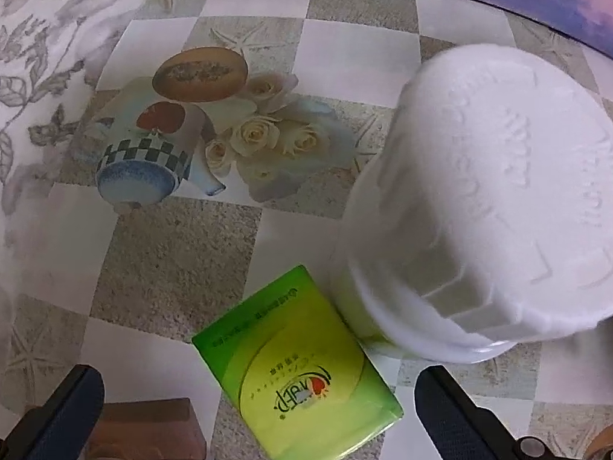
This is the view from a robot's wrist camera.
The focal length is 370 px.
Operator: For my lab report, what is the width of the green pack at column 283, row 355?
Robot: approx. 1.7 in
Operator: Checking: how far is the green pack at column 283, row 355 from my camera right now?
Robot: approx. 4.6 in
